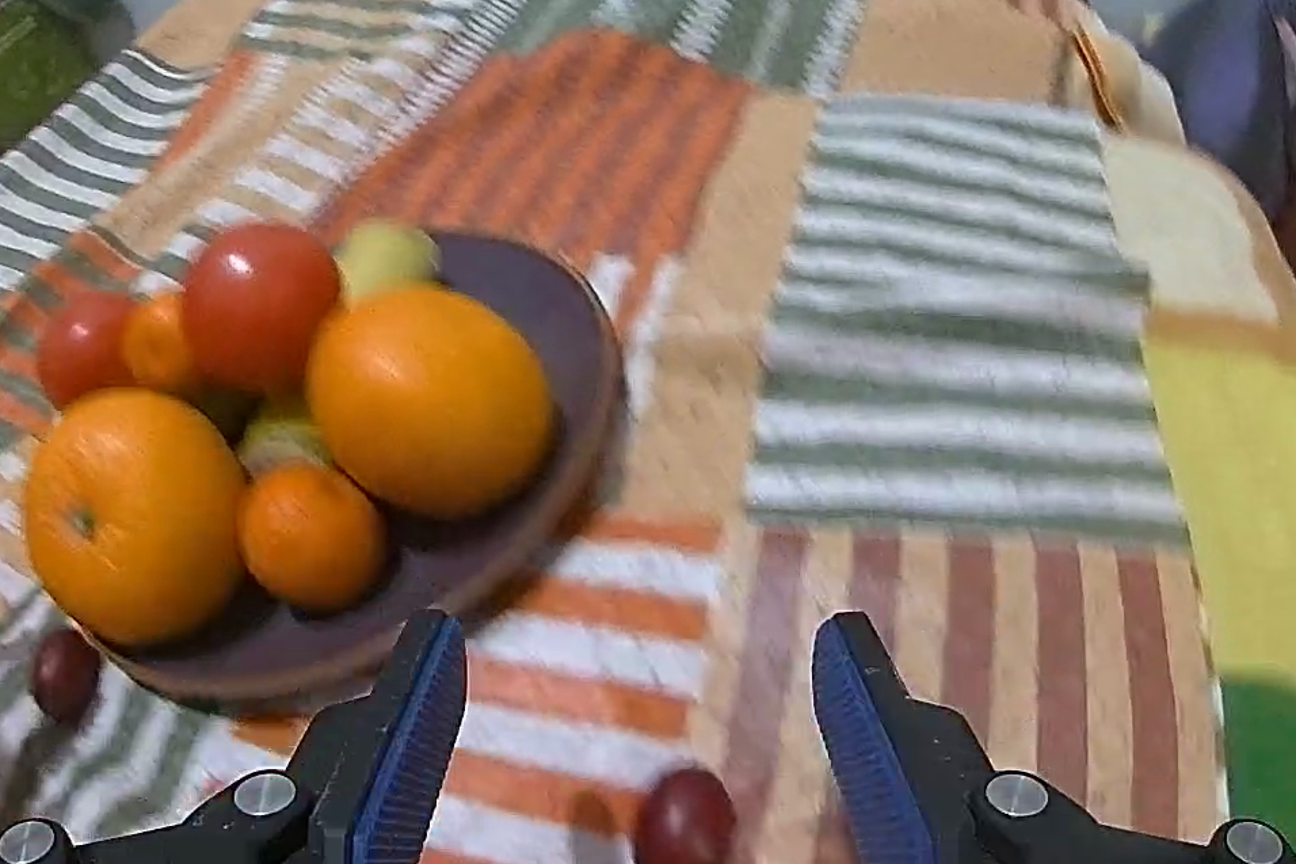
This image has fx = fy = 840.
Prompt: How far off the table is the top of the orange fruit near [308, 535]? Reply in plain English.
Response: It reaches 3.4cm.

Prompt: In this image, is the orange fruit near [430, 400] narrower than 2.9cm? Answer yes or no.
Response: no

